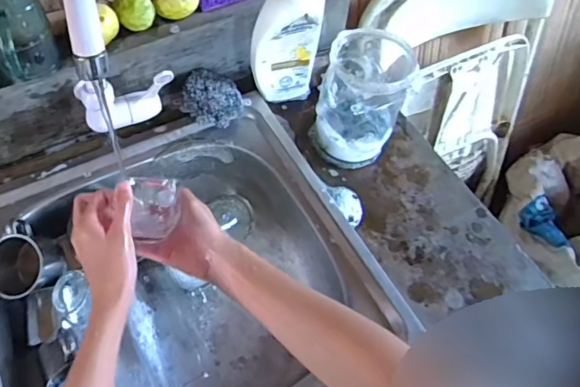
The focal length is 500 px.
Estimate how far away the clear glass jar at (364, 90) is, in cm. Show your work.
Edge pixels: (383, 30), (338, 165)
Actual size ≈ 17.9 cm
Size in the image = √((383 - 338)² + (165 - 30)²) = 142 px
Distance from the camera = focal length × actual size / size in the image = 500 × 17.9 / 142 = 63.0 cm
